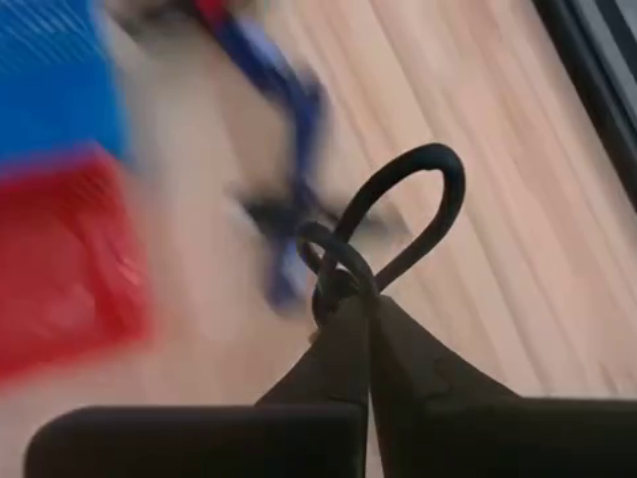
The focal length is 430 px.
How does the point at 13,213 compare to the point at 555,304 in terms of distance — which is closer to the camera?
the point at 13,213

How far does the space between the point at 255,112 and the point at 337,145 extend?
0.066 metres

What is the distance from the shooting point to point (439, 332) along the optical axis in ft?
1.004

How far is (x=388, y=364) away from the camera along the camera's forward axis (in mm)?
77

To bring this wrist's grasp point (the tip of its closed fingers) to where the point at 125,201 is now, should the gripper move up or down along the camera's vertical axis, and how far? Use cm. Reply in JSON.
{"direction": "up", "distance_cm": 4.5}

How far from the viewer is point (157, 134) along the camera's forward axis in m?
0.312

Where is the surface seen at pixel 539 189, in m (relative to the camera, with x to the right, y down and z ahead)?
(0.173, -0.039, 0.332)

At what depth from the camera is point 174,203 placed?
0.999ft

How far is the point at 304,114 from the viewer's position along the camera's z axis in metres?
0.311

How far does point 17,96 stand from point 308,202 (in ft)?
0.707

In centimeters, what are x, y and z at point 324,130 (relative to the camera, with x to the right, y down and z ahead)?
(0.5, -8.1, 32.4)

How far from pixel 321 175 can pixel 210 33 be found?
0.132m

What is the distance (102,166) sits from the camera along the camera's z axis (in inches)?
9.62

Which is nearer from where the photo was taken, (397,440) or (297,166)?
(397,440)

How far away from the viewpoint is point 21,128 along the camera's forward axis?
296 millimetres

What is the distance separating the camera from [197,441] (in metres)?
0.035

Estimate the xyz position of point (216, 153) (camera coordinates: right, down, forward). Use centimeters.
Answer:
(-7.4, -6.2, 31.4)

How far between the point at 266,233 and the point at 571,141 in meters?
0.256

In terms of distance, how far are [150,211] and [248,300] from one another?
9.3 centimetres

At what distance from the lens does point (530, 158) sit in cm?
33.6

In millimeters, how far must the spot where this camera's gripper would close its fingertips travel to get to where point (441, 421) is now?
54

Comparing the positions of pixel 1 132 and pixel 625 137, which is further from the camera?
pixel 625 137

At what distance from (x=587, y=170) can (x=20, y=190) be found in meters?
0.395

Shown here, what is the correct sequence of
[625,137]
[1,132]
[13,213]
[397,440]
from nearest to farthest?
[397,440], [13,213], [1,132], [625,137]

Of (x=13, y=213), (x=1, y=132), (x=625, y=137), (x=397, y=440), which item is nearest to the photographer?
(x=397, y=440)

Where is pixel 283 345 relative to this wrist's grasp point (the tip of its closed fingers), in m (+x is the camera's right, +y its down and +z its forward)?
(-0.036, 0.054, 0.185)

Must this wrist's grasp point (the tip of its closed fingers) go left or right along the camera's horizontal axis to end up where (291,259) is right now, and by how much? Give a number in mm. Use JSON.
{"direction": "left", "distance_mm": 30}
